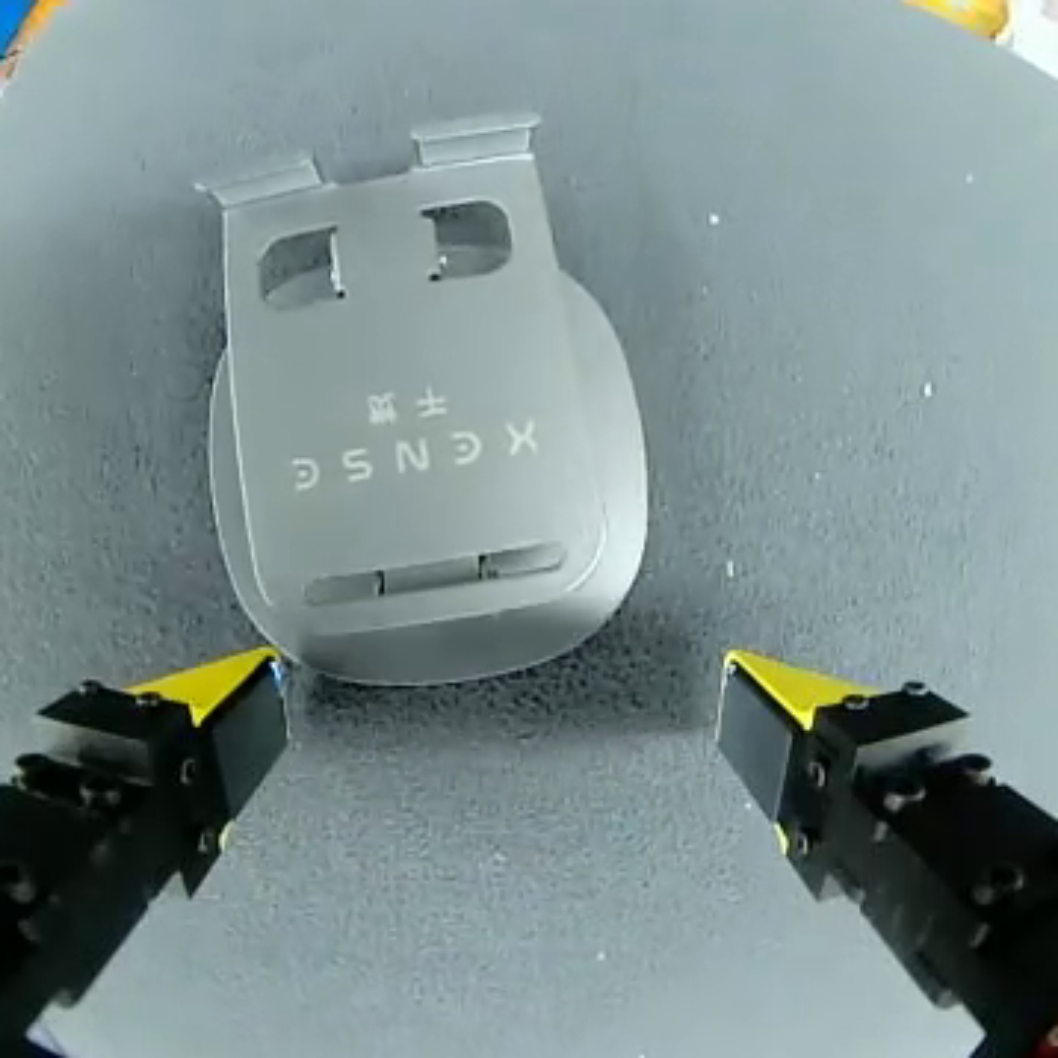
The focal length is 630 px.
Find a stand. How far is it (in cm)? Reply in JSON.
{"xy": [424, 456], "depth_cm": 9.7}
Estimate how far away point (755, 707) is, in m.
0.084
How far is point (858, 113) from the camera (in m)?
0.125
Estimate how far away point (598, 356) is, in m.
0.116
